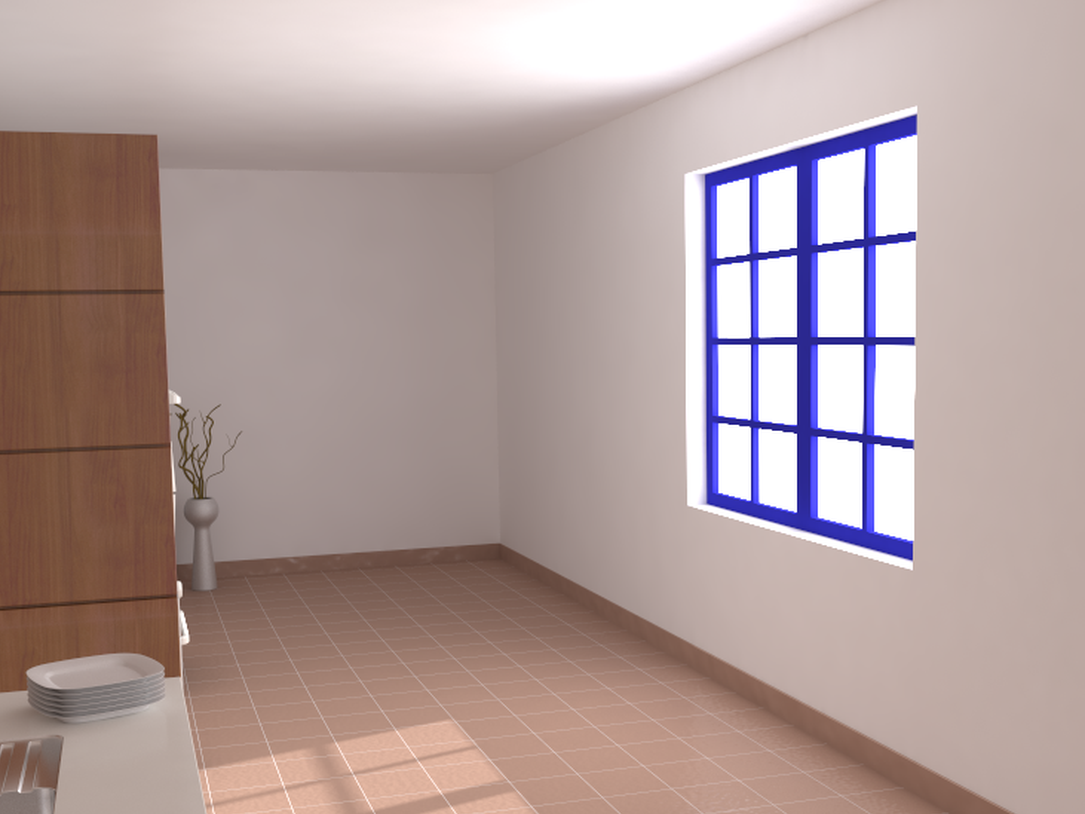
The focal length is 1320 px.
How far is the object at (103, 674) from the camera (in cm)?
243.3
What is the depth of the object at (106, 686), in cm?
243.4
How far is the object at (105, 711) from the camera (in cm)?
243.7
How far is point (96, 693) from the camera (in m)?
2.42
